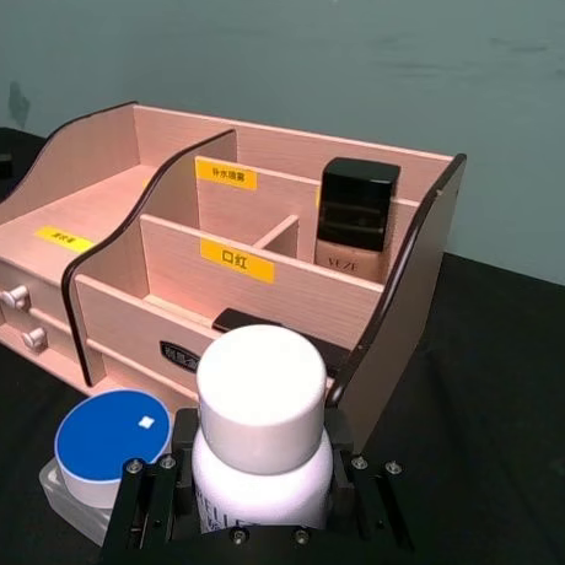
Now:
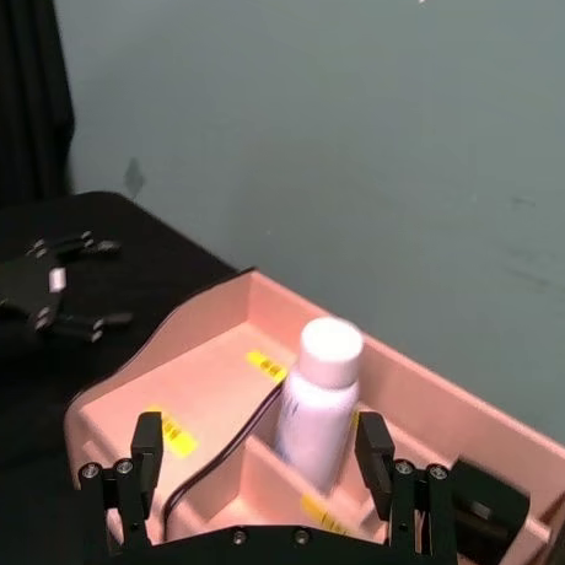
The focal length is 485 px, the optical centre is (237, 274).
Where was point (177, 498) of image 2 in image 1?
[72, 271]
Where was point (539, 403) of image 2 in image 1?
hidden
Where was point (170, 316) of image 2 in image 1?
[49, 142]
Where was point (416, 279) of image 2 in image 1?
[301, 105]
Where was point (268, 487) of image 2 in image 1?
[170, 257]
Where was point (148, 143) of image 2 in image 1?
[22, 58]
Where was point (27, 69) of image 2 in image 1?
out of view
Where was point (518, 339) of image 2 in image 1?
[399, 130]
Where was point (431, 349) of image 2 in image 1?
hidden
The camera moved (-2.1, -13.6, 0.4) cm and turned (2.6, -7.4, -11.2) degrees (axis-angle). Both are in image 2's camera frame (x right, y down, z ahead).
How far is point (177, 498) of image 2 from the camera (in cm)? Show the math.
Same point in image 1: (72, 271)
Lens distortion: small
Without the rotation = (72, 271) rotated by (-2.6, 7.4, 11.2) degrees = (140, 268)
Disparity in y = 268 - 498 = -230 px
Pixels from centre = 268 - 274 = -6 px
Depth = (focal length · move down - pixels from centre · move ahead) / disparity = (485 · (-13.6) - (-6) · 0.4) / (-230) = (-6596 - (-2.4)) / (-230) = -6593.6 / (-230) = 28.7 cm
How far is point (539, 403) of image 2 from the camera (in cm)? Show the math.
Same point in image 1: hidden, so can't triangulate
Depth by eye ≈ 43.4 cm
